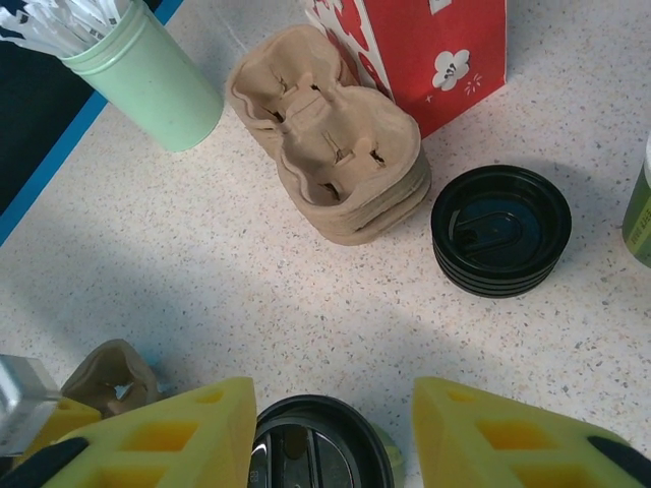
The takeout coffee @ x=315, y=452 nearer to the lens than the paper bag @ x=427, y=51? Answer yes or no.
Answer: Yes.
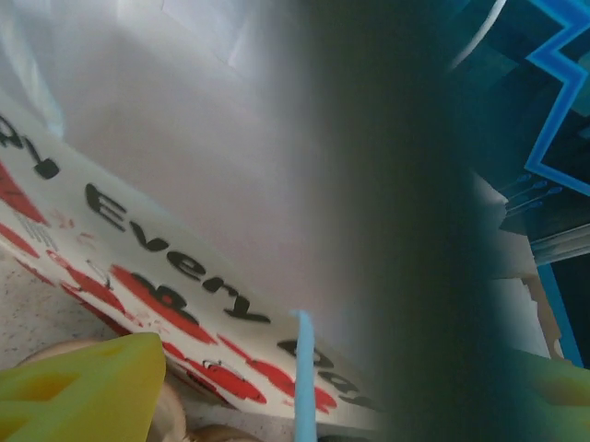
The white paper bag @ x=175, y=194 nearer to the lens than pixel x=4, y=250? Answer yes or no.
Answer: No.
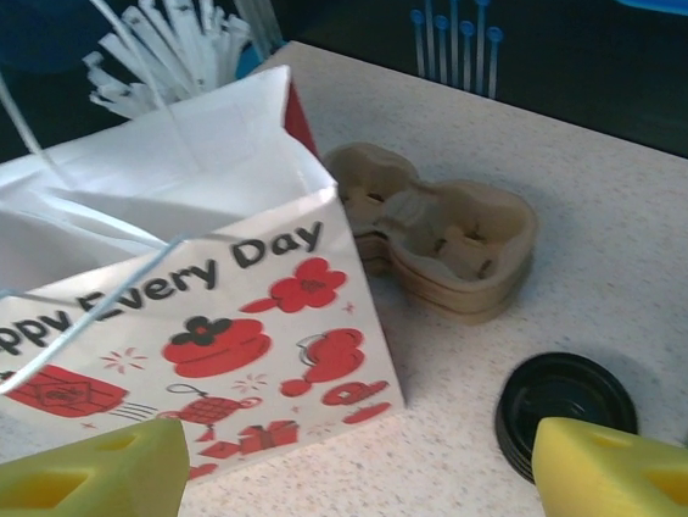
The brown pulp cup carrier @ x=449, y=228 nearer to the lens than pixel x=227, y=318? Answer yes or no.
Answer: No.
